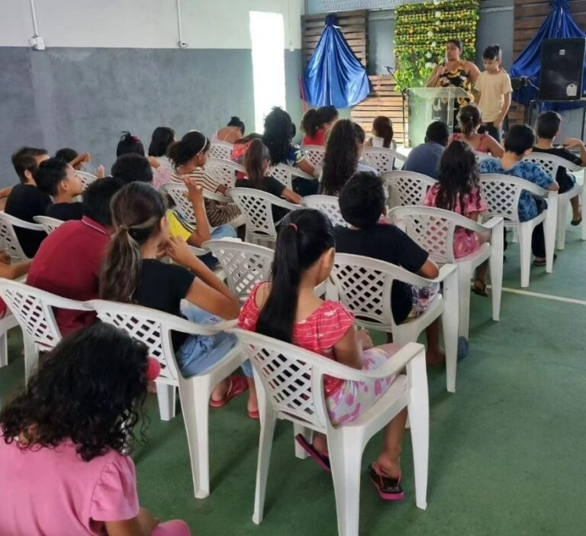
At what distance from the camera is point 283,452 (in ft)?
7.86

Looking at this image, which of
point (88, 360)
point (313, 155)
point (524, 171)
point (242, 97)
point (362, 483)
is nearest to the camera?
point (88, 360)

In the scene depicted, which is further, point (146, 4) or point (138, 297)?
point (146, 4)

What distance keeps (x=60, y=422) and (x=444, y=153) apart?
259 cm

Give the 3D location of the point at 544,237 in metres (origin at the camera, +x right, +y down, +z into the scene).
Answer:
(1.73, -0.21, 4.18)

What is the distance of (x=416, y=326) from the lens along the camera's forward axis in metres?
2.49

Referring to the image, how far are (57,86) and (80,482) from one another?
19.3ft

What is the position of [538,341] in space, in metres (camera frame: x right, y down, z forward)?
(1.28, 0.38, 3.18)

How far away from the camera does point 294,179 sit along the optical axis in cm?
464

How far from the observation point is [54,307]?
2.34 meters

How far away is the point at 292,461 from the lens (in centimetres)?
234

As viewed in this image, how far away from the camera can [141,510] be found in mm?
1456

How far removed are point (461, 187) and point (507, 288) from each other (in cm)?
100

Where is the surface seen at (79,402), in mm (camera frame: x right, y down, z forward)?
(-408, 256, 1161)

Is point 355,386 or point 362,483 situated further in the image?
point 362,483

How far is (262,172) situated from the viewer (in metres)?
3.79

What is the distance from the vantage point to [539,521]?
1974mm

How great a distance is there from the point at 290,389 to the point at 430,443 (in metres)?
0.86

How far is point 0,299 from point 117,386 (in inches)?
68.8

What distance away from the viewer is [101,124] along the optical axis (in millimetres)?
6777

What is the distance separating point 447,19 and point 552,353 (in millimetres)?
6711

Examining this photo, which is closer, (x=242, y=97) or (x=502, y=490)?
(x=502, y=490)

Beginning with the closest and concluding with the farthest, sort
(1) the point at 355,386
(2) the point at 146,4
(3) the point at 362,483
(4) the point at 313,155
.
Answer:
(1) the point at 355,386 < (3) the point at 362,483 < (4) the point at 313,155 < (2) the point at 146,4
